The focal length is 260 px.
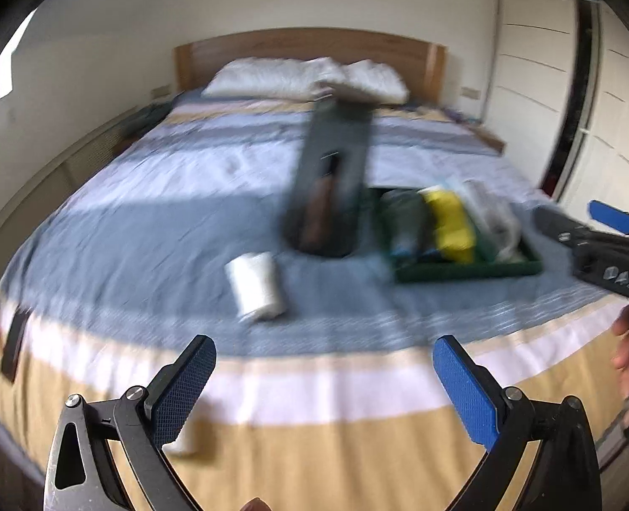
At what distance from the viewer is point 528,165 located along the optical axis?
49.32 inches

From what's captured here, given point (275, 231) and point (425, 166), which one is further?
point (425, 166)

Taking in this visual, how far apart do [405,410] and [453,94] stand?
217.2 cm

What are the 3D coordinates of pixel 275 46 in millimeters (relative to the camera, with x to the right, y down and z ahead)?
(-261, -1354, 1275)

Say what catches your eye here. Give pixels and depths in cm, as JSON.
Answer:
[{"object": "striped bedcover", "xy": [153, 233], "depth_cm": 41.3}, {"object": "wooden headboard", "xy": [308, 44], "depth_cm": 127.7}, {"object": "tall dark cylinder", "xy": [333, 183], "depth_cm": 27.4}, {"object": "green tray", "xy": [467, 272], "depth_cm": 34.2}, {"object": "white roll", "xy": [255, 286], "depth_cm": 29.8}, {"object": "crumpled white cloth", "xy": [495, 221], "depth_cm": 42.0}]

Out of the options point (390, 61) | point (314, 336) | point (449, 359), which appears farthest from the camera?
point (390, 61)

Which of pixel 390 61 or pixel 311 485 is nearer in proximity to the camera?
pixel 311 485

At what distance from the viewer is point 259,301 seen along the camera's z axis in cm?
28.9

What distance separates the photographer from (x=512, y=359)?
0.25 meters

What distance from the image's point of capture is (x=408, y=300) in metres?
0.32

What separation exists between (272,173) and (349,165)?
325 mm

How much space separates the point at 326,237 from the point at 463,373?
27.3cm

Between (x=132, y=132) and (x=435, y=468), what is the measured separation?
2.16m

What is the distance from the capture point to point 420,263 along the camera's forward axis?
1.115 ft

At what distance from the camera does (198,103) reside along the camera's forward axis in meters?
1.17

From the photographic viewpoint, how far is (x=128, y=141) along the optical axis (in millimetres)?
1341

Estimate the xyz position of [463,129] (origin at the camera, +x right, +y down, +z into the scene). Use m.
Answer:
(0.748, -0.655, 1.059)

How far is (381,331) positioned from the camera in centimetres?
29.0
